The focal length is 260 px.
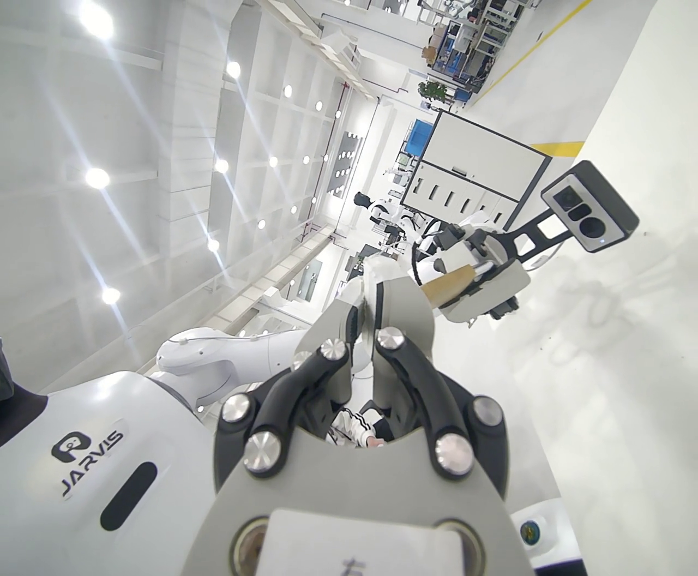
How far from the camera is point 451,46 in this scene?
4.23m

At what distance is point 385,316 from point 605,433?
0.934ft

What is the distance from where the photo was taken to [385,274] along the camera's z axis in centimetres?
10.6

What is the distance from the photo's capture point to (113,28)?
218.3 centimetres

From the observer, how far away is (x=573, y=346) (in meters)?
0.30

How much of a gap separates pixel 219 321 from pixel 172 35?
420.1 cm

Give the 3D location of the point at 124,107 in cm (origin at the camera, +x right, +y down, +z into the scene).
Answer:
(-251.7, -184.5, 256.7)

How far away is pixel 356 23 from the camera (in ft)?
14.12

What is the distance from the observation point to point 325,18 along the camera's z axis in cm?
425.2

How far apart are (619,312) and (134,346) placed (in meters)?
4.95

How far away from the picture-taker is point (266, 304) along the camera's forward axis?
216.46 inches

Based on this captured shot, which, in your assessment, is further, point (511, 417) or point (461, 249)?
point (511, 417)

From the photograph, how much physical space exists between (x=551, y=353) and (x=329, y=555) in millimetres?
392

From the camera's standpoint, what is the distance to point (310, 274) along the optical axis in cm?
608.8

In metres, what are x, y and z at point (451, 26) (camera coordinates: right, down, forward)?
(1.575, -4.153, 4.073)

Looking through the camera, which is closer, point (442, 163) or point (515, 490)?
point (515, 490)

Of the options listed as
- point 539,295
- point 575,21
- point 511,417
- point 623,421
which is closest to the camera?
point 623,421

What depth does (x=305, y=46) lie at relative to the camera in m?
4.38

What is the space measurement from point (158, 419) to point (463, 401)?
15.82 inches

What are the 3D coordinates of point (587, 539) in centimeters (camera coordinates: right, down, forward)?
(20.1, 23.0, 19.9)

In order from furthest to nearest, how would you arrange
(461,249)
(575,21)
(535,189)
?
(575,21), (535,189), (461,249)

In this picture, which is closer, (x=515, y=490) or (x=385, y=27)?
(x=515, y=490)

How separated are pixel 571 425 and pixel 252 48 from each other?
16.517ft
